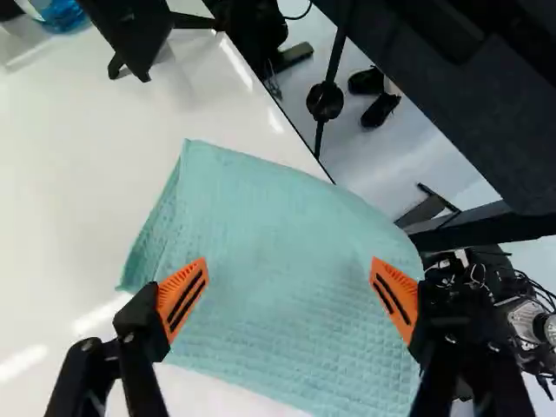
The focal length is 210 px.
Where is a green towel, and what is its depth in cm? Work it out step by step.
Position in the image: (279, 261)
Edge pixels: (248, 387), (325, 181)
Apparent span = √((325 − 248)² + (387 − 181)²) = 220 px
Physical span ≈ 19.3 cm
Depth = focal length × physical span / apparent span = 210 × 19.3 / 220 = 18.4 cm
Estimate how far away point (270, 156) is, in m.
0.229
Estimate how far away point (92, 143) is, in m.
0.230
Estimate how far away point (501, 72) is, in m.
0.154
